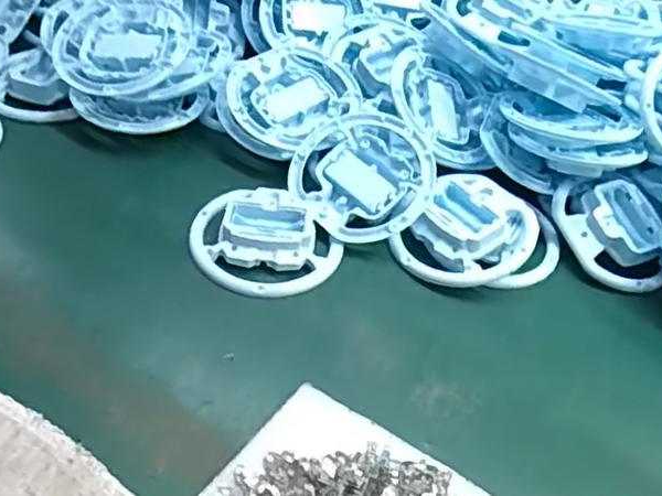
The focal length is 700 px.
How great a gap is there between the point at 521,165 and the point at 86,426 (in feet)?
1.193

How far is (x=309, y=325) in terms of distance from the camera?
440mm

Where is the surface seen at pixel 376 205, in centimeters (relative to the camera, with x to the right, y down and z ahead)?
(3.3, -3.1, 50.9)

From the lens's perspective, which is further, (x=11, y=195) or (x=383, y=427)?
(x=11, y=195)

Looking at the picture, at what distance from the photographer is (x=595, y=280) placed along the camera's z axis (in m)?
0.501

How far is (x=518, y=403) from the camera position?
419mm

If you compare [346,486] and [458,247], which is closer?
[346,486]

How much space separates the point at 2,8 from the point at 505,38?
0.455 m

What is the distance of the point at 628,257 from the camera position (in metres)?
0.501

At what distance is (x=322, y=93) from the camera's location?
1.903 ft

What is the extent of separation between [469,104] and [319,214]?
18.1 centimetres

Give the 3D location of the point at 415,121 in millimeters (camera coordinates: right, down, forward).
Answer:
(66, -99, 544)

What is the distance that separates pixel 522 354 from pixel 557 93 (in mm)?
207

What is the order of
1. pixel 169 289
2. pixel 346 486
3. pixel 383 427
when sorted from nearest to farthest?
pixel 346 486
pixel 383 427
pixel 169 289

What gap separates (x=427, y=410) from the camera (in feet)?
1.337

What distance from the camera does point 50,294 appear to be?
1.442 feet

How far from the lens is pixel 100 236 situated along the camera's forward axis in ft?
1.573

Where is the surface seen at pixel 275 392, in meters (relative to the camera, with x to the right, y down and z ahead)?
(-0.032, 0.083, 0.404)

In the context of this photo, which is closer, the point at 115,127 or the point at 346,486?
the point at 346,486

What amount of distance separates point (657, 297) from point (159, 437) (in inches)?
14.05

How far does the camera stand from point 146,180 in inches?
20.82

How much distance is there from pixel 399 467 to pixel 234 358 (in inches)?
4.74

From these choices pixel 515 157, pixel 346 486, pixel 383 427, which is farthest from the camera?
pixel 515 157
